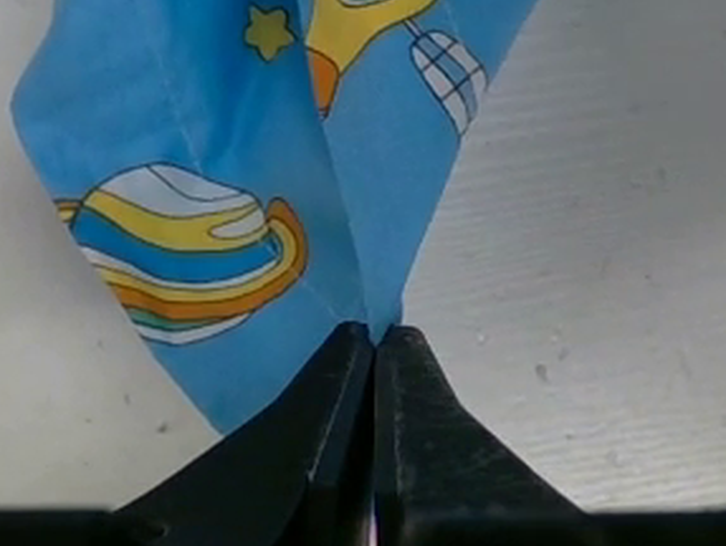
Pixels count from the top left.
Question: How far away does the surface at (x=228, y=476) sit from the point where this was shot? Answer in centimeters. Format: JSON
Answer: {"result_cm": 8.9}

Question: In terms of distance to the camera, which is greater: the surface at (x=441, y=61) or the surface at (x=51, y=198)? Format: JSON
Answer: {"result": "surface at (x=51, y=198)"}

Question: Along the viewing direction, how far away is the surface at (x=615, y=160)? Answer in centimeters. Format: JSON
Answer: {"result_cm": 23.9}

Question: I'm trying to tell which is farther from the camera, the surface at (x=69, y=117) or the surface at (x=403, y=173). Format: JSON
Answer: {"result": "surface at (x=69, y=117)"}

